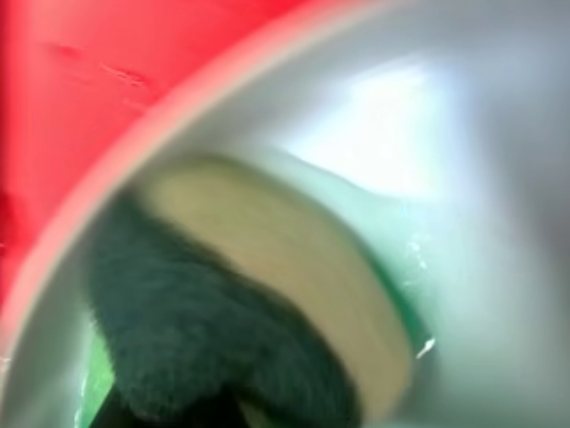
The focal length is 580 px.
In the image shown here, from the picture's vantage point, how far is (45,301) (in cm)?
9.6

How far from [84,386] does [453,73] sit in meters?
0.078

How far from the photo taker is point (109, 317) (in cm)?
8.2

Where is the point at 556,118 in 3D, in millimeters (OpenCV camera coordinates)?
(36, -13, 85)

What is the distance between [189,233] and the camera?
8.4 centimetres

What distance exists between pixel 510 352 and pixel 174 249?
2.14 inches

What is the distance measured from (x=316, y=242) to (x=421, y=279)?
0.69 inches

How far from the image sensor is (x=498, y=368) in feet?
0.321

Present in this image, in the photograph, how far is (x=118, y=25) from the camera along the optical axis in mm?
86

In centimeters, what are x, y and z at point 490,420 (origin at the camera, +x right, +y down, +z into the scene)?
(3.2, 3.3, 10.1)

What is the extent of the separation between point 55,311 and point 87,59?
44 millimetres

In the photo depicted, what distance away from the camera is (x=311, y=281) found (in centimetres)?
8.8

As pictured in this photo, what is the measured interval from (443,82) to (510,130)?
0.011m

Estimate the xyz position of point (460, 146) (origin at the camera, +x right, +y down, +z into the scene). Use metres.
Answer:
(0.024, -0.010, 0.086)

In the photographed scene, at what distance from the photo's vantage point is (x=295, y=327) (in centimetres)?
8.7

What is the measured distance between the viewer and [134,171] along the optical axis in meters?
0.086

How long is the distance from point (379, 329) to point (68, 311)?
5.1cm

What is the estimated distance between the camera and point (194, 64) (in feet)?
0.289
